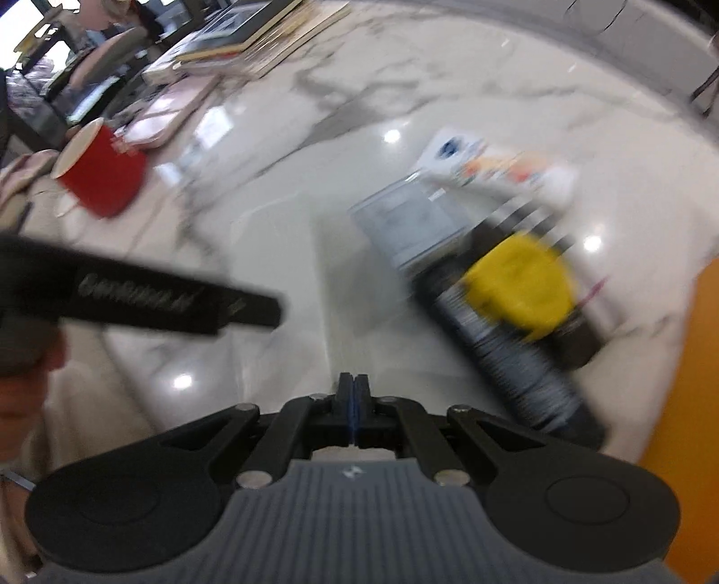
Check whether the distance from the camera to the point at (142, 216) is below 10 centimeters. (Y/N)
N
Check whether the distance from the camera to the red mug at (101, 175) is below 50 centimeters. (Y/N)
Y
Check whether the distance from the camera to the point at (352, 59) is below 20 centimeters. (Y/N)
N
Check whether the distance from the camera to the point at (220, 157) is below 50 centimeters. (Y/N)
Y
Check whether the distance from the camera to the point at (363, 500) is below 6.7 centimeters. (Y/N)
Y
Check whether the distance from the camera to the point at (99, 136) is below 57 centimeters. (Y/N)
Y
